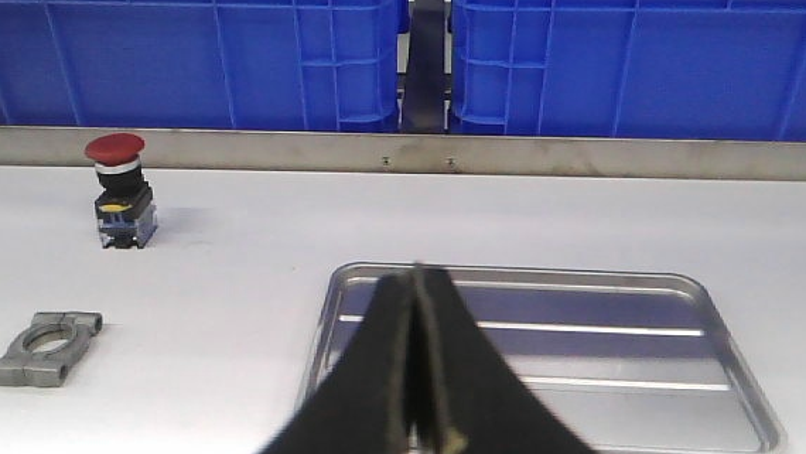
sideways and vertical correction to aim the gripper at the silver tray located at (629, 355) (millimetres)? Spell it out.
Answer:
one hundred twenty-two millimetres right, one hundred seventy-six millimetres down
Tool tip moves 100 millimetres along its heading. Still short of the silver tray afterwards? Return a boolean.
Answer:
true
